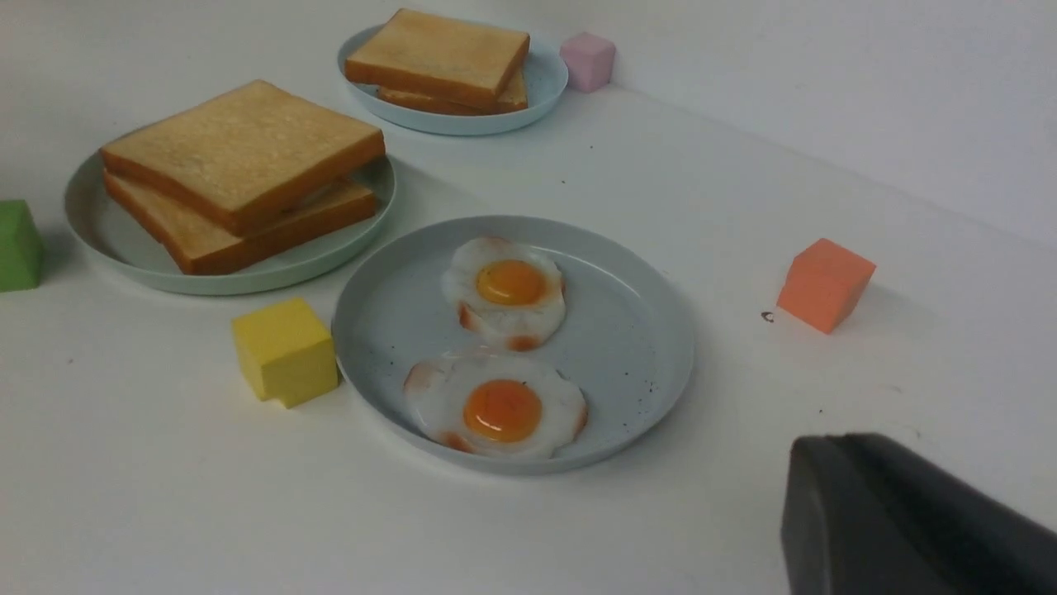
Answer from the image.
Quick one: the yellow block at pixel x=284, y=344 wider than 8.2 centimetres? nope
Along the horizontal axis of the image, is the green cube at pixel x=20, y=238 left or right of the yellow block at pixel x=284, y=344? left
Assuming the green cube at pixel x=20, y=238 stays put, should the yellow block at pixel x=284, y=344 be carried down or up in the picture to reach it? up
